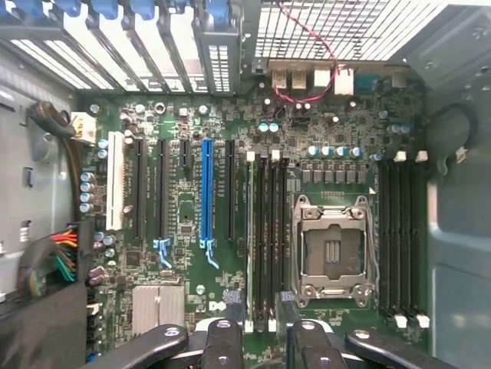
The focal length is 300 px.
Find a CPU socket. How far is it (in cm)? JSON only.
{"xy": [333, 260], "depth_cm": 27.9}
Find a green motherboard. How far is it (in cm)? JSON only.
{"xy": [277, 154], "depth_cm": 26.4}
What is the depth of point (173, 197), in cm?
27.9
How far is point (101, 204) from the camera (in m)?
0.276
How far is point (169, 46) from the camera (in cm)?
19.2
